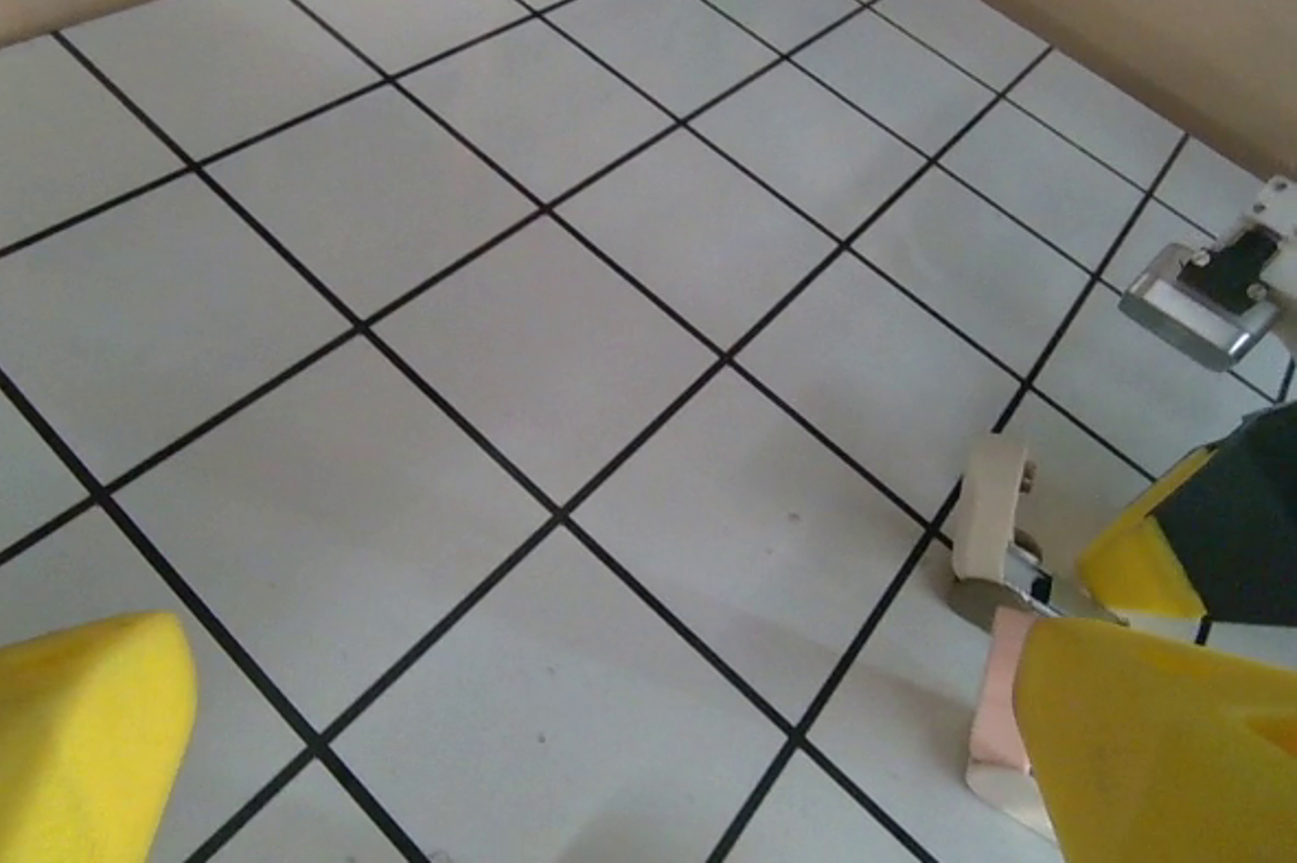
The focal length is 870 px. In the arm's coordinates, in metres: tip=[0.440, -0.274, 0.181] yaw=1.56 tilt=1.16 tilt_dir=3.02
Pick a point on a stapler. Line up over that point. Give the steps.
Stapler: pixel (991, 513)
Going straight down, the gripper lands: below the picture
Error right in the picture ≈ 0.153 m
Error up in the picture ≈ 0.096 m
Picture right, in the arm's axes = (cos(yaw), sin(yaw)) = (cos(1.56), sin(1.56)) = (0.011, 1.000)
Picture up, in the arm's axes = (-sin(yaw), cos(yaw)) = (-1.000, 0.011)
Move = error right × picture right + error up × picture up = 0.153 × (0.011, 1.000) + 0.096 × (-1.000, 0.011) = (-0.094, 0.154) m
Target = tip + move = (0.440, -0.274) + (-0.094, 0.154) = (0.346, -0.120) m
Distance to move = √((-0.094)² + 0.154²) = 0.180 m
Lined up to begin with (within 0.02 m)? 0.180 ≥ 0.02, so no
